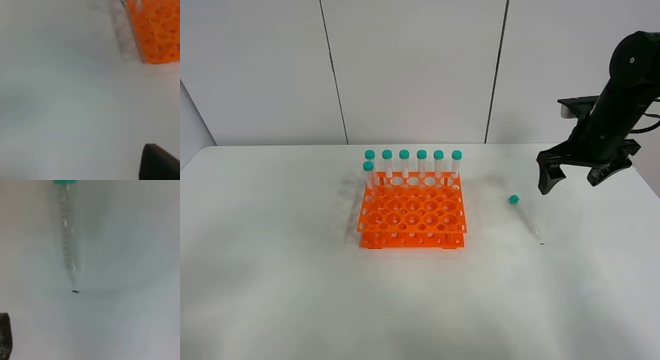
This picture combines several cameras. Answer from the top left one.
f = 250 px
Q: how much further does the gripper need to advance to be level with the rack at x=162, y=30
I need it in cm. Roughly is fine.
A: ~32 centimeters
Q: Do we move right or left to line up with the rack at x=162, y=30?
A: right
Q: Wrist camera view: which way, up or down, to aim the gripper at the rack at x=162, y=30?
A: up
